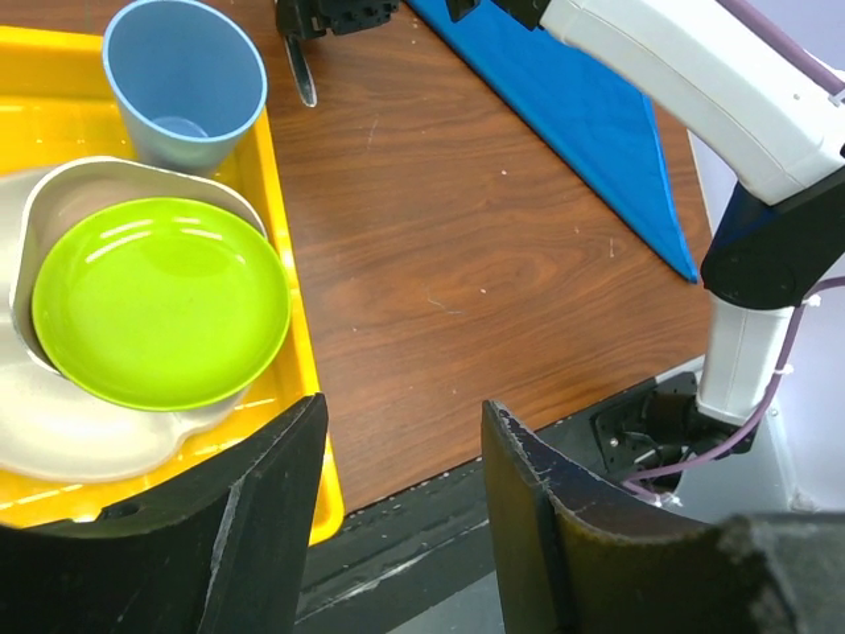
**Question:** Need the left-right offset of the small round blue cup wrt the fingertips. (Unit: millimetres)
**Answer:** Left by 165 mm

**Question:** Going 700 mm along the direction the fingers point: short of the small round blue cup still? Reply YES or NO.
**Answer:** NO

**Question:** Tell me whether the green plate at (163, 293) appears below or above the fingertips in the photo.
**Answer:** Above

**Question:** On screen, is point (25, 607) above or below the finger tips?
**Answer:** Below

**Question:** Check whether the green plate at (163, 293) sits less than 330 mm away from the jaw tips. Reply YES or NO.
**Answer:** YES

